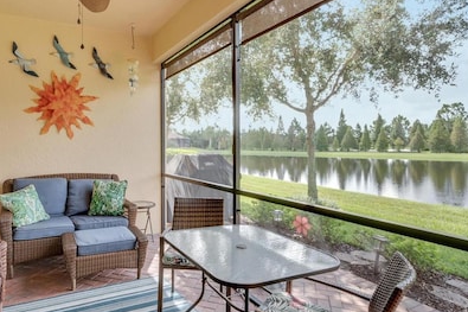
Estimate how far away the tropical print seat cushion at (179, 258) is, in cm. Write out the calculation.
Opposite edges: (164, 263), (194, 266)
Physical size ≈ 23.8 cm
Size in the image = √((194 - 164)² + (266 - 263)²) = 30 px
Focal length ≈ 310 px
Depth = focal length · physical size / size in the image = 310 · 23.8 / 30 = 245.9 cm
